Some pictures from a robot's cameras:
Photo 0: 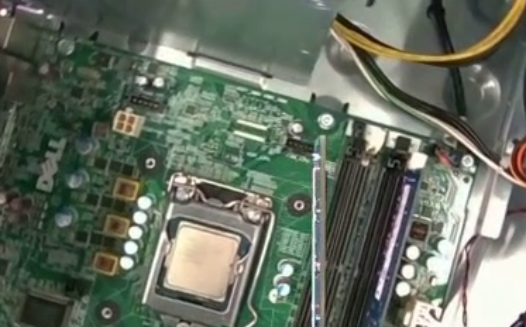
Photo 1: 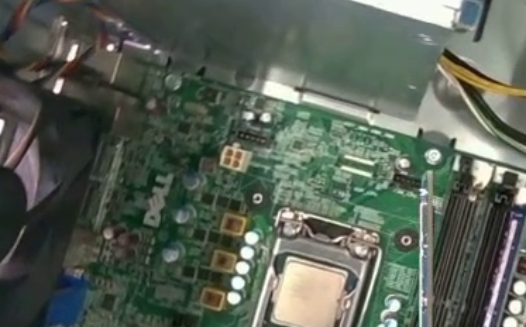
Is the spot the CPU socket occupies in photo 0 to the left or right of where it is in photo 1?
left
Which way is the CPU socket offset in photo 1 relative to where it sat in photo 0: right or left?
right
